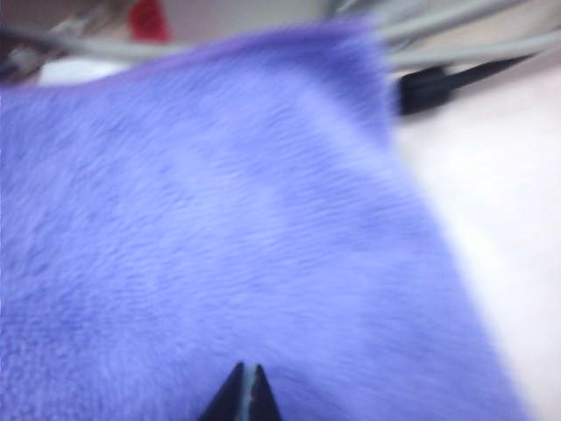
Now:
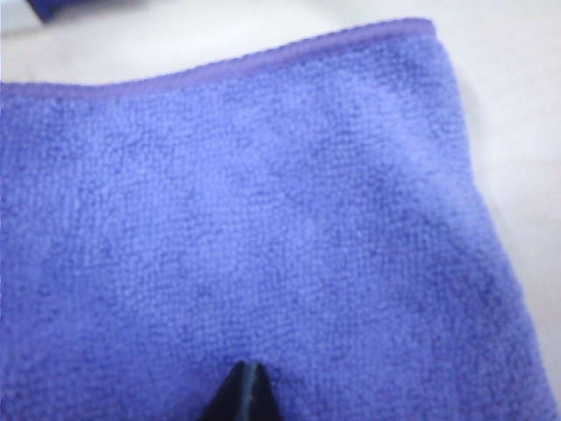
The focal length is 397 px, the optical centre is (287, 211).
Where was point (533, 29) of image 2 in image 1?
out of view
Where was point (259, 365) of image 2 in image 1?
on the gripper
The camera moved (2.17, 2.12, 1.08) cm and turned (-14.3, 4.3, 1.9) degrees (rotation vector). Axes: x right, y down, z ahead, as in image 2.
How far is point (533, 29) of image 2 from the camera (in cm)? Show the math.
Same point in image 1: out of view, so can't triangulate
Depth ~ 13.4 cm
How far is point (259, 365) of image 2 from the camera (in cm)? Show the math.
Same point in image 1: it moves with the camera, so can't triangulate
Depth ~ 9.1 cm
